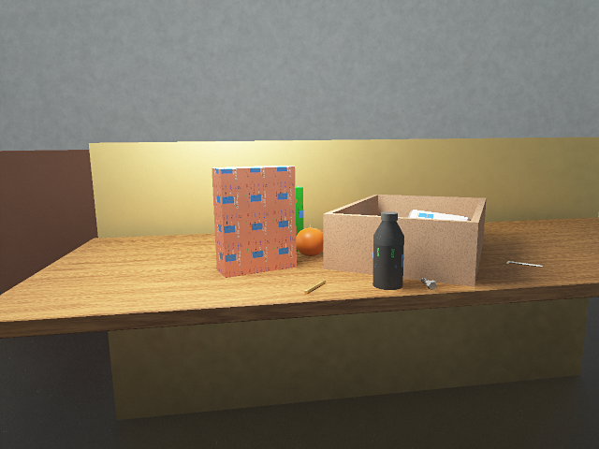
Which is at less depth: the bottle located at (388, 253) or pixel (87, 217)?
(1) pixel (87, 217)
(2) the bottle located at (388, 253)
2
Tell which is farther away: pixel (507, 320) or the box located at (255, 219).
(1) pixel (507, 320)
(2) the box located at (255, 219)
1
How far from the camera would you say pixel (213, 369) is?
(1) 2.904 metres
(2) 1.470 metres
2
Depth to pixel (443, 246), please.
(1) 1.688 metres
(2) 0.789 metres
2
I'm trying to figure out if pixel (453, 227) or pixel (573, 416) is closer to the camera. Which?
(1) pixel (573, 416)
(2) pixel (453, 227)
2
